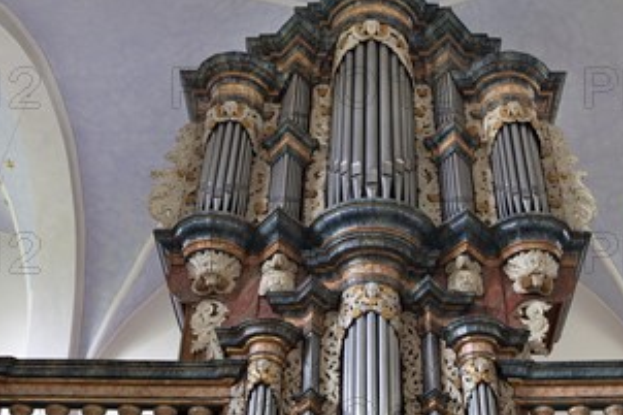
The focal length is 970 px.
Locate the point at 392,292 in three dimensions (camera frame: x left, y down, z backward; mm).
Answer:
(-525, 540, -6273)

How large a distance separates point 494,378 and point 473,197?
2094 millimetres

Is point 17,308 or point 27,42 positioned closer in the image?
point 27,42

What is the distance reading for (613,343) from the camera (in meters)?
12.7

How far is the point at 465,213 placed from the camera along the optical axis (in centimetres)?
697

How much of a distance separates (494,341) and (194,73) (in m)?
4.58

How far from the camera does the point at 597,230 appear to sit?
42.0 feet

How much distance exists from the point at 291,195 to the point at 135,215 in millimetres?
6035

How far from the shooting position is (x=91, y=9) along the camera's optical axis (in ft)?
38.0

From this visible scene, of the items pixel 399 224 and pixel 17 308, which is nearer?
pixel 399 224

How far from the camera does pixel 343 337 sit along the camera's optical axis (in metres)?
6.14

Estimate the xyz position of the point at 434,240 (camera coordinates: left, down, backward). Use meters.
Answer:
(-0.88, 0.24, -6.97)

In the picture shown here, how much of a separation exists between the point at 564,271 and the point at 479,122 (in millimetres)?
1696

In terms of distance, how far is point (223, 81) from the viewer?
887 cm

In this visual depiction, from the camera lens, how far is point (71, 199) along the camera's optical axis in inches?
513

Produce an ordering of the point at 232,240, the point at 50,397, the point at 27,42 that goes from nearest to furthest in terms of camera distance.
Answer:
the point at 50,397 < the point at 232,240 < the point at 27,42

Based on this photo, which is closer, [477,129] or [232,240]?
[232,240]

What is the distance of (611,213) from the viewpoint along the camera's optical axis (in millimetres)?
12757

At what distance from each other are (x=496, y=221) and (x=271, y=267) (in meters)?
1.74

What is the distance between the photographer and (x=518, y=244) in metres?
6.97

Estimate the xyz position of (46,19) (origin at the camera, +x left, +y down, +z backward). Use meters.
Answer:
(3.10, -2.21, -11.53)

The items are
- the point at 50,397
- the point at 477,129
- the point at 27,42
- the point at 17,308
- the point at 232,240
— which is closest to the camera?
the point at 50,397

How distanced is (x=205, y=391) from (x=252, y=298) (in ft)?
4.23
